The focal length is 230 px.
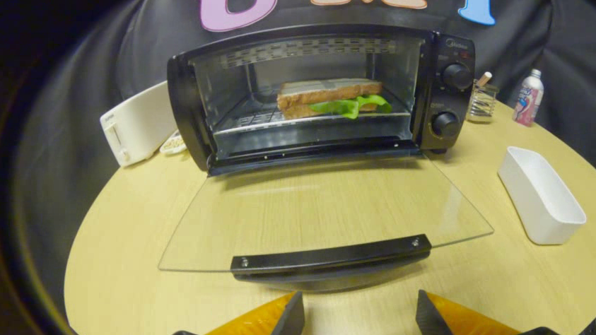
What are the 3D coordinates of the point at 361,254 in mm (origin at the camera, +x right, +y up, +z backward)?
(38, -62, -130)

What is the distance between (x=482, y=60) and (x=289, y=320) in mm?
997

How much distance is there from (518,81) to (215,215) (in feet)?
3.805

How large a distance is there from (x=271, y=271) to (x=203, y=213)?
157mm

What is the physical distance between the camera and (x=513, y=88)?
24.21 inches

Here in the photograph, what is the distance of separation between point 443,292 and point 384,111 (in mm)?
214

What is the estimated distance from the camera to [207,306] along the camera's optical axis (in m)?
0.155

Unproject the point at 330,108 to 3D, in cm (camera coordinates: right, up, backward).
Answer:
(3.1, 7.1, -23.6)

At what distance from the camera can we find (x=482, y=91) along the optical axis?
0.348 m

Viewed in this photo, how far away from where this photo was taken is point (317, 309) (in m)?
0.138

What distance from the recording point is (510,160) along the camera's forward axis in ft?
0.623

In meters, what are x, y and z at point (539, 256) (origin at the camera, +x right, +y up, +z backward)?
(0.224, -0.088, -0.111)

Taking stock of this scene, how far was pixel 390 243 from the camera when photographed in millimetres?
134

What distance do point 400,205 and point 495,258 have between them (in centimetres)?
11.3

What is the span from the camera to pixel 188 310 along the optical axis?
153 mm

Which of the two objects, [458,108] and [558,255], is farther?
[458,108]

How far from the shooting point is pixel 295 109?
23.7 cm

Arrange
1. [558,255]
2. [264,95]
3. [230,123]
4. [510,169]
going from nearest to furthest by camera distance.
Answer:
1. [558,255]
2. [510,169]
3. [230,123]
4. [264,95]

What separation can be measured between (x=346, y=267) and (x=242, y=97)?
0.350m

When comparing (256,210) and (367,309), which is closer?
(367,309)

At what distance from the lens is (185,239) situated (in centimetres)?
22.7

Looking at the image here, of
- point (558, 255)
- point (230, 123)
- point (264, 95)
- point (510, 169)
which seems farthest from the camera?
point (264, 95)
